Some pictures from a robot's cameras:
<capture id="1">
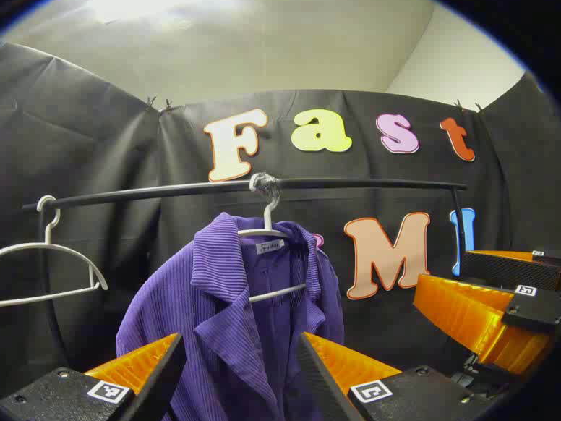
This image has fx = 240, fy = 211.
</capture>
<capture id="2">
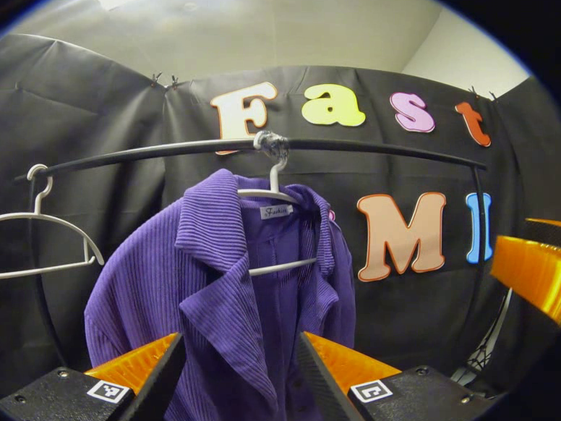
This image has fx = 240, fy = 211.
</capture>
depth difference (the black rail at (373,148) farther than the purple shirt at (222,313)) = 7 inches
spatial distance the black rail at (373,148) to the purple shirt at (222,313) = 12 inches
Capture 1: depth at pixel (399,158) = 30 inches
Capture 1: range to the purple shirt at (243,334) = 6 inches
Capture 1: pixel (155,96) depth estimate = 36 inches
